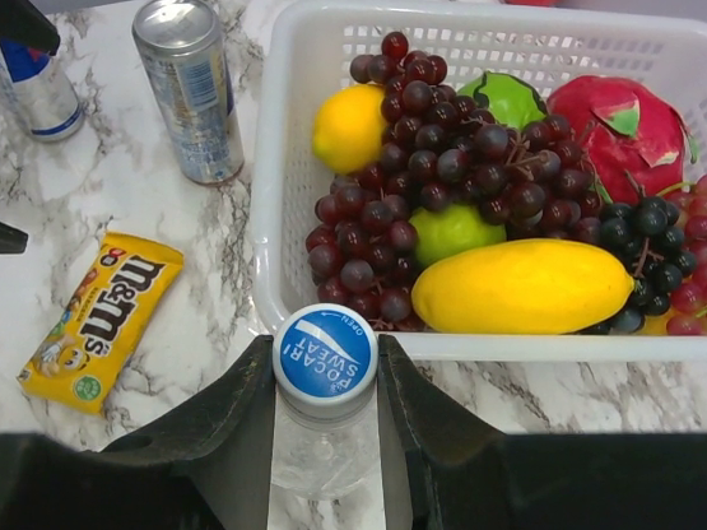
If a flash went off at the camera, which object would its light reach first, the bottle at (324, 350) or the yellow candy packet at (74, 368)? the bottle
From the camera's view, which of right or left makes the statement 'the bottle at (324, 350) lies to the ___ of the yellow candy packet at (74, 368)' true? right
If the yellow candy packet at (74, 368) were spun around to face directly toward the bottle at (324, 350), which side of the picture would it be facing, left or right? right
If the yellow candy packet at (74, 368) is ranked as less distant from the camera than the bottle at (324, 350), is that ranking wrong or correct? wrong
